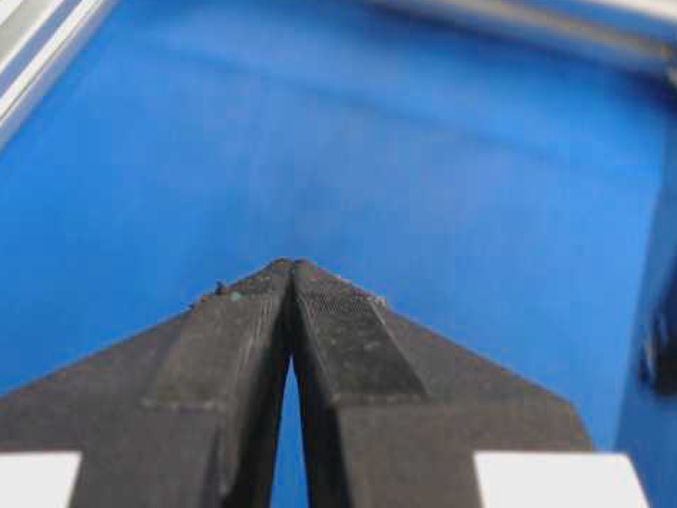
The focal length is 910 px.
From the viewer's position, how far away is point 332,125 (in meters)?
0.32

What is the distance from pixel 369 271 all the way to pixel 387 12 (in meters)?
0.13

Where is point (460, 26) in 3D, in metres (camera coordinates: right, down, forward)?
(0.047, -0.088, 0.354)

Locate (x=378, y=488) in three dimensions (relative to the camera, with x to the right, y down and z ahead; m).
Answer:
(0.003, 0.017, 0.067)

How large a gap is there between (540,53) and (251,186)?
12.9 centimetres

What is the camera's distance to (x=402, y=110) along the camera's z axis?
0.32 m

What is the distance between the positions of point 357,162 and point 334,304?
188mm

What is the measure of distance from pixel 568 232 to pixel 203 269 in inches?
4.59

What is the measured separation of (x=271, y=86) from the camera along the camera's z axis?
324 millimetres

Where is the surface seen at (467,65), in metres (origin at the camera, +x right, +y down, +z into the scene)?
(0.048, -0.070, 0.340)

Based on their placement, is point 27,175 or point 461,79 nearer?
point 27,175

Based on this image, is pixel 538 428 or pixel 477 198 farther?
pixel 477 198

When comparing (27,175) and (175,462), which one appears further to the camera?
(27,175)

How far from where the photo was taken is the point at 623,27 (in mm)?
333

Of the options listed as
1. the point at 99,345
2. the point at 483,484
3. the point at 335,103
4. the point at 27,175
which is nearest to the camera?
the point at 483,484

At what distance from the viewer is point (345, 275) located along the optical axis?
27.7 cm

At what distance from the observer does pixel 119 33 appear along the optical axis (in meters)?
0.33

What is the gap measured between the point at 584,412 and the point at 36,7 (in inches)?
8.58

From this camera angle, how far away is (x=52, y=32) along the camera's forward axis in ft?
1.01

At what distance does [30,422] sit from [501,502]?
37 mm

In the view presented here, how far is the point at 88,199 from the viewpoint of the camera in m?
0.28

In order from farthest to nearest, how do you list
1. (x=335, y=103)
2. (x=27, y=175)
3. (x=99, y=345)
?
(x=335, y=103) → (x=27, y=175) → (x=99, y=345)

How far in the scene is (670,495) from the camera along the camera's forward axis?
24.4 cm
